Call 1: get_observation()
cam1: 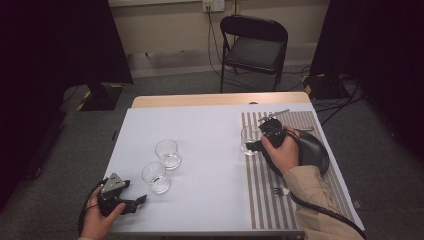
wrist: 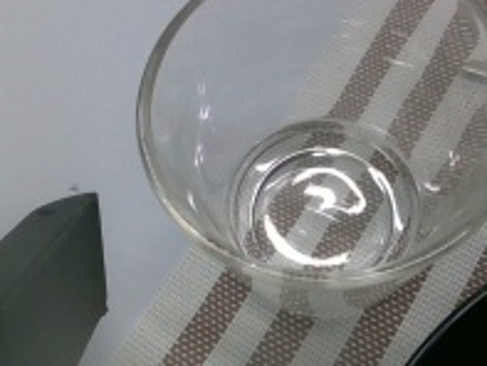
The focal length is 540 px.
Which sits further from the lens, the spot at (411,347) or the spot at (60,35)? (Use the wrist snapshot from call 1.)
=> Of the two, the spot at (60,35) and the spot at (411,347), the farther is the spot at (60,35).
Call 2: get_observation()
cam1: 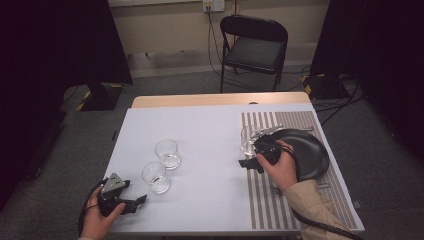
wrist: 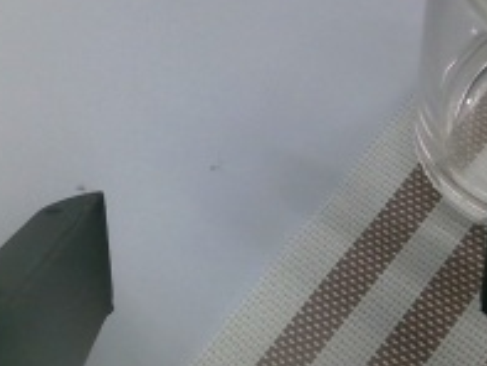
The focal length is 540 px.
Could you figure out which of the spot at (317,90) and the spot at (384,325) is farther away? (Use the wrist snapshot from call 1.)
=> Out of the spot at (317,90) and the spot at (384,325), the one further from the camera is the spot at (317,90).
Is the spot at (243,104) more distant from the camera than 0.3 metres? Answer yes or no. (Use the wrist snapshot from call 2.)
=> no
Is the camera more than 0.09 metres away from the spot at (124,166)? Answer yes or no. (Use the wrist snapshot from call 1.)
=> yes
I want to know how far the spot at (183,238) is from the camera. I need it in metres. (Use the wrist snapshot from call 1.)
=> The camera depth at the spot at (183,238) is 0.186 metres.
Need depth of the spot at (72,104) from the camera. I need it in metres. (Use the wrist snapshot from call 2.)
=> Measured from the camera, the spot at (72,104) is 0.192 metres away.
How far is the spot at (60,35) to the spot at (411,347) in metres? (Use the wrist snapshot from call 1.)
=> A straight line from the spot at (60,35) to the spot at (411,347) would be 0.180 metres long.
